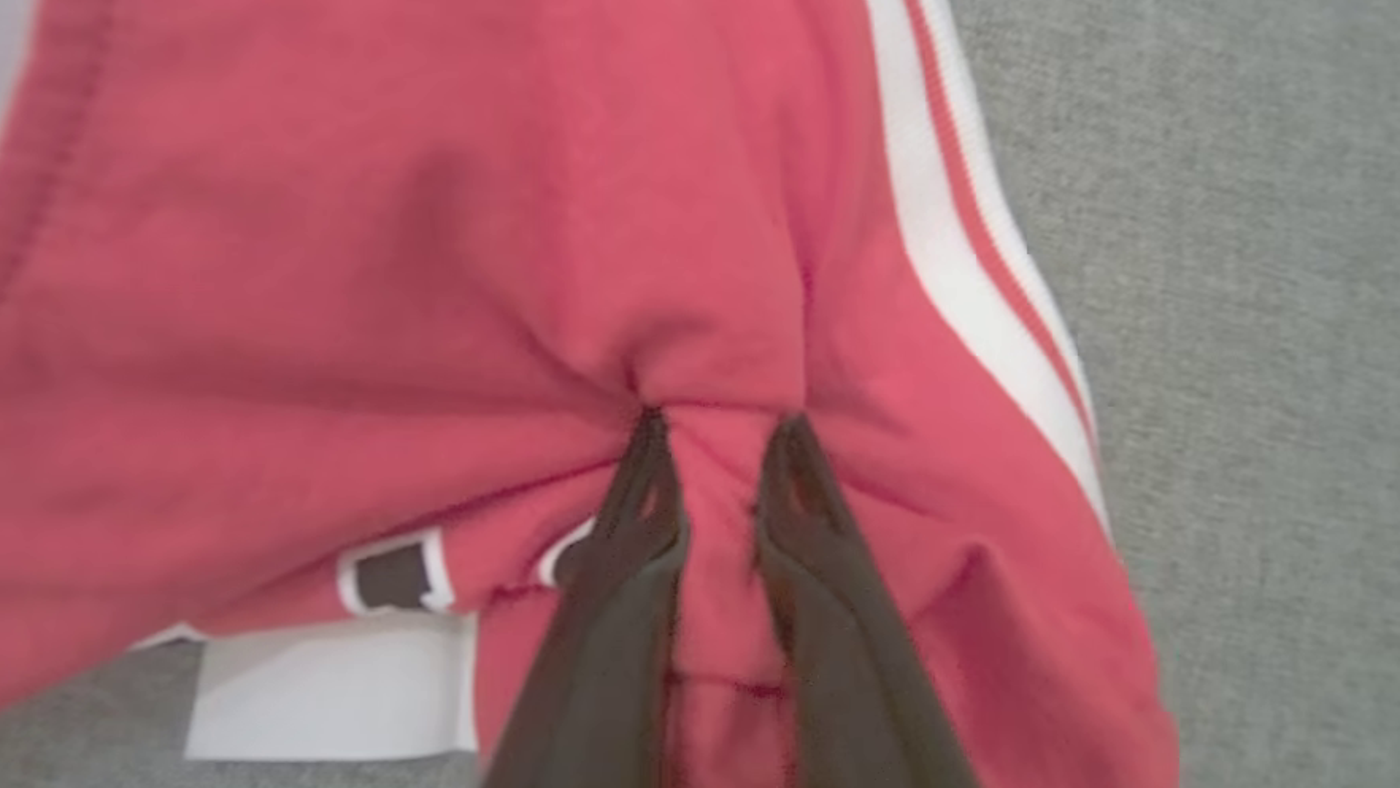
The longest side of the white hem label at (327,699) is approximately 3.4 centimeters.
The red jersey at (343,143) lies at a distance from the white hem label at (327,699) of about 7.1 centimeters.
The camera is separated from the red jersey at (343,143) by 9.7 centimeters.
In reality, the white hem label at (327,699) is 1.8 centimeters wide.
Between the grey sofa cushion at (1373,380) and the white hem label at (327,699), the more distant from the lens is the grey sofa cushion.
